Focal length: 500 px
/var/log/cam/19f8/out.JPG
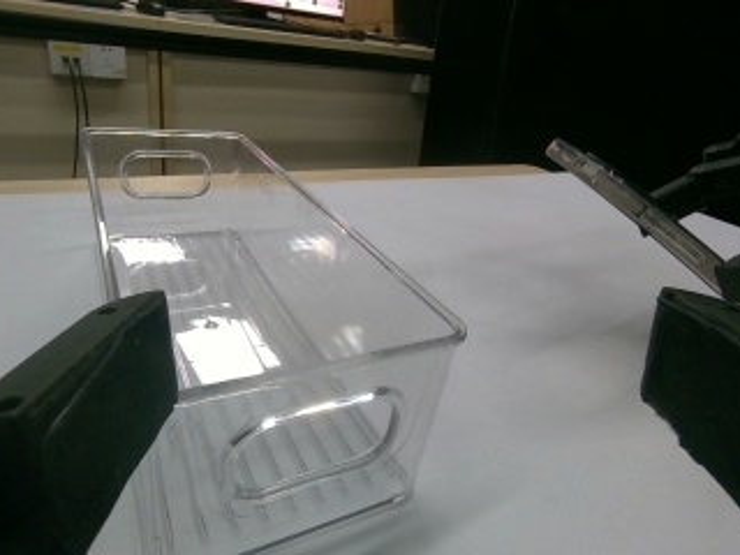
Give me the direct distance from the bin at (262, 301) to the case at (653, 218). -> 21.0 cm or so.
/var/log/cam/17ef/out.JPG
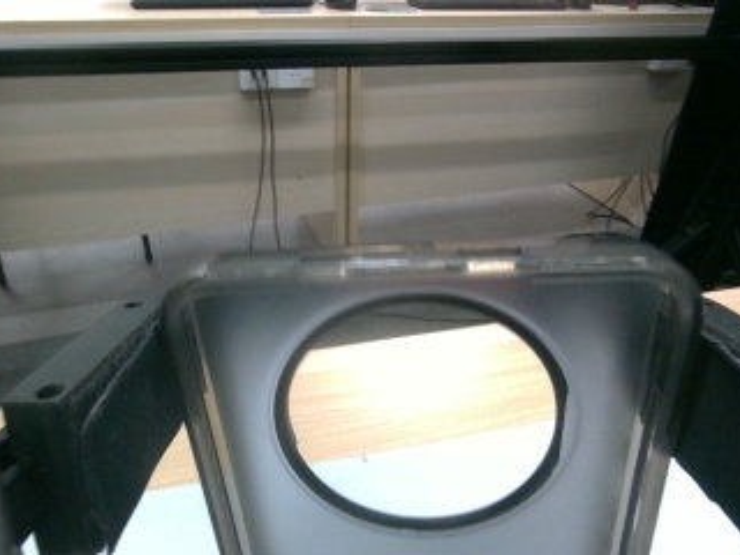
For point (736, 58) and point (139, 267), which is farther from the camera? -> Probably point (139, 267).
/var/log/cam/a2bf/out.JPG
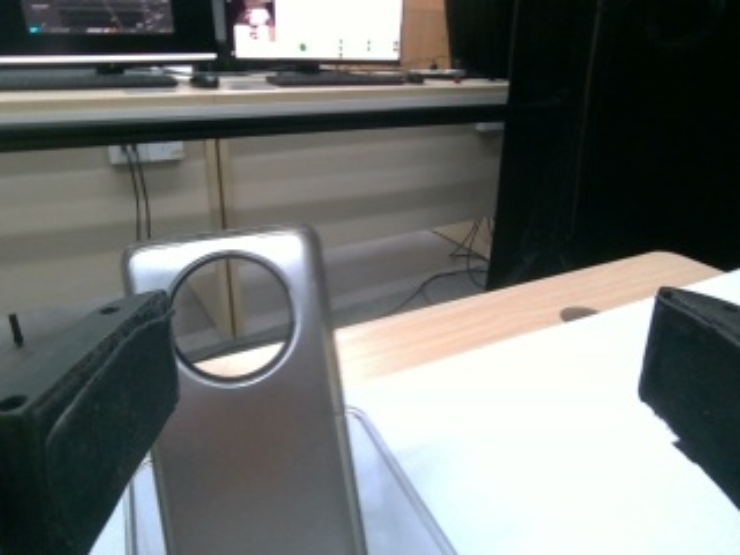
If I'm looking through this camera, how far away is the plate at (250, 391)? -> It's roughly 20.1 cm from the lens.
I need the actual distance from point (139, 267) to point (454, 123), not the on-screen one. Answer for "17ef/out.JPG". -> Just about 110.2 cm.
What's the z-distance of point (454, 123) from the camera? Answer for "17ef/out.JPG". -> Point (454, 123) sits about 141.7 cm away.
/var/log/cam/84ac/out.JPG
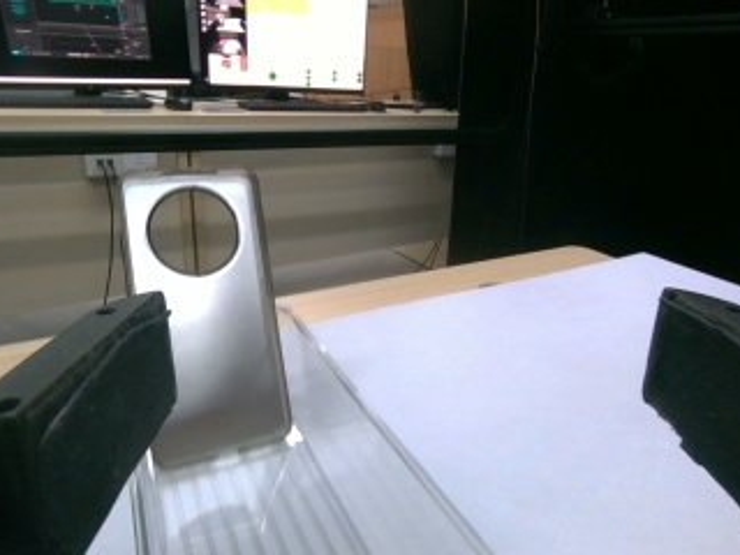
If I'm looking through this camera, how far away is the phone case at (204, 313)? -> Approximately 28.7 cm.
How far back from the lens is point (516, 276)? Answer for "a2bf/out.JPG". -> Estimated at 162.0 cm.
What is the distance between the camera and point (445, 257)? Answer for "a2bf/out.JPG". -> Point (445, 257) sits about 224.1 cm away.
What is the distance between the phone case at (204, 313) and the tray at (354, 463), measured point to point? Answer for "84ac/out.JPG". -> That's roughly 12.1 cm.
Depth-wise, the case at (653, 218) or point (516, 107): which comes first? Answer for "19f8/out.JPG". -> The case at (653, 218) is closer to the camera.
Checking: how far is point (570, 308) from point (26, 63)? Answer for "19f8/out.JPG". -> Estimated: 137.7 cm.
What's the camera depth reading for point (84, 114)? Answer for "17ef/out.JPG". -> I'd estimate 106.3 cm.
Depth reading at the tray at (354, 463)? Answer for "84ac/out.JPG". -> 23.9 cm from the camera.
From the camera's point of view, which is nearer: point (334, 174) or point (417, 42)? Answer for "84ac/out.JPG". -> point (334, 174)
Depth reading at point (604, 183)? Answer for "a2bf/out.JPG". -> That's 149.1 cm.
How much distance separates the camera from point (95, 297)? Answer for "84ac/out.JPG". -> Its depth is about 136.9 cm.
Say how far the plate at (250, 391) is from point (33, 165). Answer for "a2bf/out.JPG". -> Close to 118.1 cm.
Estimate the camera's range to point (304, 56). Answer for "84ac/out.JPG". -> Close to 181.5 cm.
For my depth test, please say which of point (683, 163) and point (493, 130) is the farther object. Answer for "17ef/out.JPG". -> That's point (493, 130).
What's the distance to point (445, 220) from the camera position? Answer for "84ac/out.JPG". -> Roughly 212.9 cm from the viewpoint.
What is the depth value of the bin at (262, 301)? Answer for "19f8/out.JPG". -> Estimated at 29.5 cm.
